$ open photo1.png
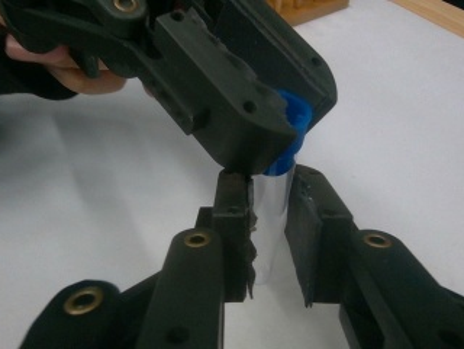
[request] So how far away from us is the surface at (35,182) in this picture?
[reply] 25.6 centimetres.
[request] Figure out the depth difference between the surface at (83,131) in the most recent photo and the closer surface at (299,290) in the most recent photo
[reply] 9.1 centimetres.
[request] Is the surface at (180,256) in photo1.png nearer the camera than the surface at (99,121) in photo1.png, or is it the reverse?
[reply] The surface at (180,256) in photo1.png.
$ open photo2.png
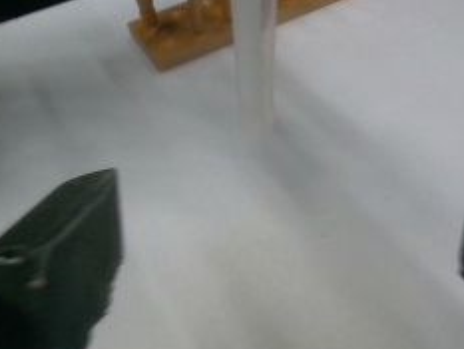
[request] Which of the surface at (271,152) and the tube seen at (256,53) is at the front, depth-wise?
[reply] The tube seen at (256,53).
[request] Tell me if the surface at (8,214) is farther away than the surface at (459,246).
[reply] Yes.
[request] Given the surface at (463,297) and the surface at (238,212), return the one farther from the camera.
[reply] The surface at (238,212).
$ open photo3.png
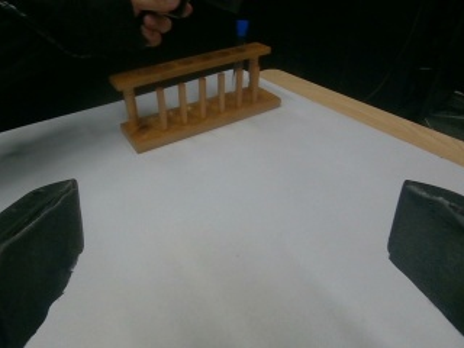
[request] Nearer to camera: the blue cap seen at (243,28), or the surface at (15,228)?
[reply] The surface at (15,228).
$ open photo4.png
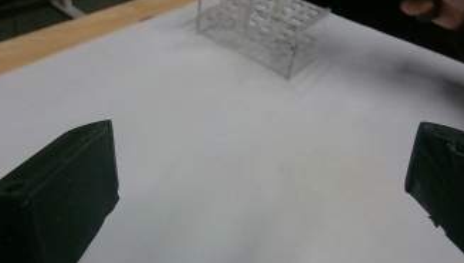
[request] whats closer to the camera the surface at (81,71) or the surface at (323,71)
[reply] The surface at (81,71).
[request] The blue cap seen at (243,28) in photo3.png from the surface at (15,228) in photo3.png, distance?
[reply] 45.6 centimetres.
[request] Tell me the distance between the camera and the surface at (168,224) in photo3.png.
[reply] 30.7 centimetres.
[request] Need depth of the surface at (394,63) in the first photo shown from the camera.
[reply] 32.6 centimetres.
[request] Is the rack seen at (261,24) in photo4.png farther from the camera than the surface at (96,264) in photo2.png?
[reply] Yes.
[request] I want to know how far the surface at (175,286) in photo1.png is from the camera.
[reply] 5.7 centimetres.
